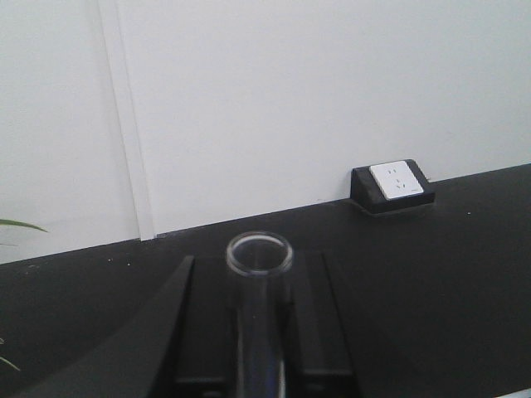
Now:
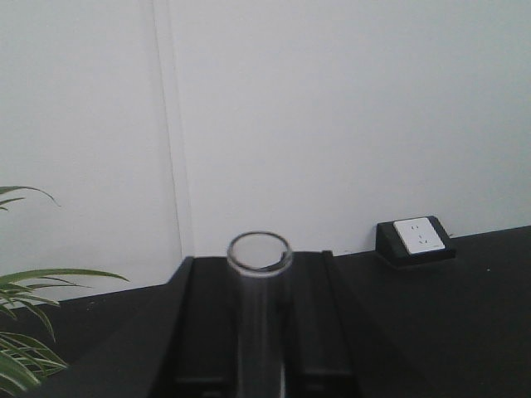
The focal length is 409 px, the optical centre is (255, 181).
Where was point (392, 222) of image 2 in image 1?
[368, 167]
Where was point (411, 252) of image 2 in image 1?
[388, 197]
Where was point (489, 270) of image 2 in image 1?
[470, 214]
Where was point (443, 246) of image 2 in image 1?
[421, 190]
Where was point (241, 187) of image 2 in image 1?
[201, 130]
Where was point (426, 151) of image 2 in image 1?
[405, 87]
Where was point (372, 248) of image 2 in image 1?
[347, 195]
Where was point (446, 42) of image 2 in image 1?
out of view
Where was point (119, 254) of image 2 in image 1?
[60, 210]
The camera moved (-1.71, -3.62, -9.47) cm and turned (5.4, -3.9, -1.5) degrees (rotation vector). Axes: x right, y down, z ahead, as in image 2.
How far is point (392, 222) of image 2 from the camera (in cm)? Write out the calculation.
In image 1: (368, 167)
Lens distortion: small
With the camera's turn undone = (368, 167) rotated by (-5.4, 3.9, 1.5) degrees = (399, 209)
Disparity in y = 209 - 222 = -13 px
Pixels from centre = 209 - 181 = 28 px
Depth = (focal length * move down - pixels from centre * move ahead) / disparity = (409 * (-3.62) - 28 * (-9.47)) / (-13) = (-1480.58 - (-265.16)) / (-13) = -1215.42 / (-13) = 93.5 cm
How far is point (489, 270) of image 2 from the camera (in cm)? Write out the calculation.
In image 1: (470, 214)
Lens distortion: small
With the camera's turn undone = (470, 214) rotated by (-5.4, 3.9, 1.5) degrees = (509, 262)
Disparity in x = 509 - 489 = 20 px
Pixels from centre = 509 - 255 = 254 px
Depth = (focal length * move right - pixels from centre * move ahead) / disparity = (409 * (-1.71) - 254 * (-9.47)) / 20 = (-699.39 - (-2405.38)) / 20 = 1705.99 / 20 = 85.3 cm
